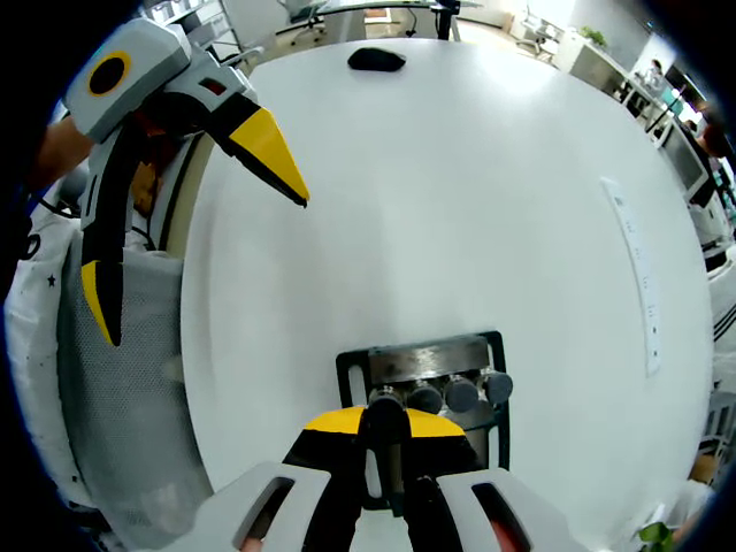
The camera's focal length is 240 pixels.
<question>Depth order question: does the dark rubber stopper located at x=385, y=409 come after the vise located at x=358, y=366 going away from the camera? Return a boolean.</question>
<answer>False</answer>
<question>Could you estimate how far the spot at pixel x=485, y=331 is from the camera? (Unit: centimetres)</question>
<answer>Around 18.9 cm.</answer>
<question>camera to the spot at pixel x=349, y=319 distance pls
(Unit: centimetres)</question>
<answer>Its depth is about 19.8 cm.</answer>
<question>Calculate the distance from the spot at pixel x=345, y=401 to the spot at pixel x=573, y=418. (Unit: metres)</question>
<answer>Best guess: 0.231 m.</answer>
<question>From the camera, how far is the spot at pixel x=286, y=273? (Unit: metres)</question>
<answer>The spot at pixel x=286, y=273 sits about 0.207 m away.</answer>
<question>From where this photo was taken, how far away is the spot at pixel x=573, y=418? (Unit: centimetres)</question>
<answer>Estimated at 16.9 cm.</answer>
